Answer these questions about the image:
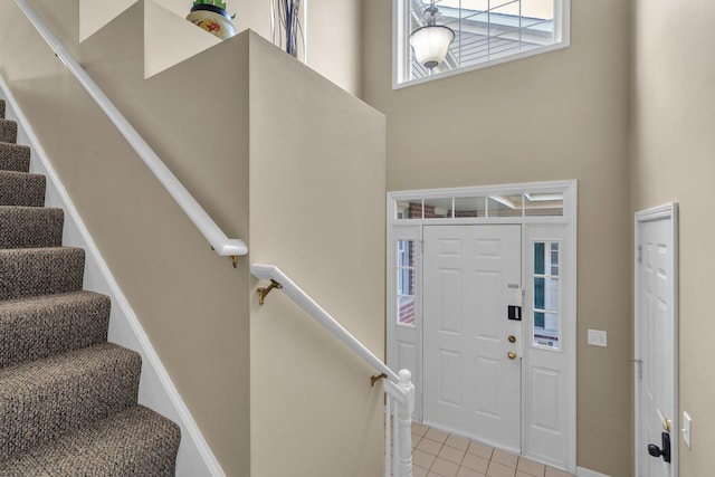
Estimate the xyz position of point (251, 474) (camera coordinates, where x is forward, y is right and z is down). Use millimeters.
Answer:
(1021, -295, 658)

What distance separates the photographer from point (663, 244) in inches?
71.3

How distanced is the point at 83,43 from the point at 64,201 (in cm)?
70

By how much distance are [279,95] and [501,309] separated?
2594 millimetres

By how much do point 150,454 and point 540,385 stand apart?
9.09 feet

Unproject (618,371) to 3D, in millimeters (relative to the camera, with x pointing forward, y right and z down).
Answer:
(2594, 1848, 942)

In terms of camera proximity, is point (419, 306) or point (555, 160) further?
point (419, 306)

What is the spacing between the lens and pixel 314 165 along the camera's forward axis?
1.27 metres

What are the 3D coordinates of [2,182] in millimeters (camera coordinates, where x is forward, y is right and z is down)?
(1648, -1597, -251)

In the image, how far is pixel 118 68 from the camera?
1403 millimetres

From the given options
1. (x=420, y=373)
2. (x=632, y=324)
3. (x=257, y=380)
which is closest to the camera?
(x=257, y=380)

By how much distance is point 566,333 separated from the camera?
9.09ft

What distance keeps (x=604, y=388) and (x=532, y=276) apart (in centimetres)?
91

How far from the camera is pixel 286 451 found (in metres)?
1.13

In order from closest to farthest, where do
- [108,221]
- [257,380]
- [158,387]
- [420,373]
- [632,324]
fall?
[257,380], [158,387], [108,221], [632,324], [420,373]

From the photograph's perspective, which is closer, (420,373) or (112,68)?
(112,68)

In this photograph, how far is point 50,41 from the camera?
1.59 meters

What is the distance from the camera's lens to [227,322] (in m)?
1.05

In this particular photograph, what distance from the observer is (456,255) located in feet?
10.6

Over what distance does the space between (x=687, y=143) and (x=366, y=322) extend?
1.45m

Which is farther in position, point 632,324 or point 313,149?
point 632,324

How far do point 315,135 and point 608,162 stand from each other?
2.36 m

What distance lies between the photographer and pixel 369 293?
158 cm
